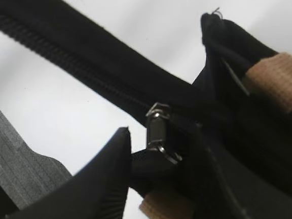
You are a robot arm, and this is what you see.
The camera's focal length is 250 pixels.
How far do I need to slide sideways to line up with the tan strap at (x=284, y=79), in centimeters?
My estimate is 6.3 centimeters to the right.
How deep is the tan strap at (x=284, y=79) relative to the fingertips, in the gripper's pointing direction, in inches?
About 0.7 inches along the axis.
